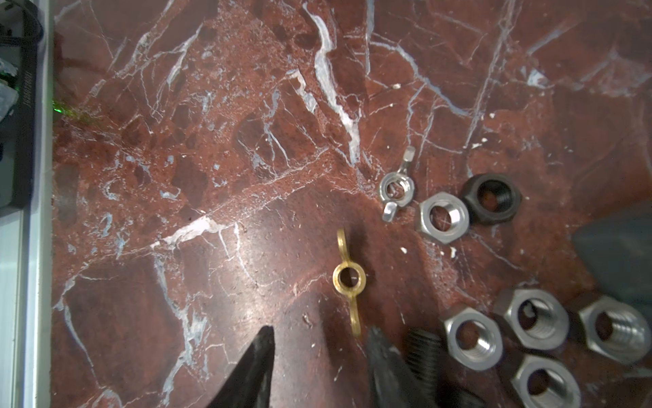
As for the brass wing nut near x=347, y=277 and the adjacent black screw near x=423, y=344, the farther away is the brass wing nut.
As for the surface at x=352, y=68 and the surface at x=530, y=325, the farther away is the surface at x=352, y=68.
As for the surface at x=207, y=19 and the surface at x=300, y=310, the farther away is the surface at x=207, y=19.
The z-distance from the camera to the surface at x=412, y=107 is 14.6 centimeters.
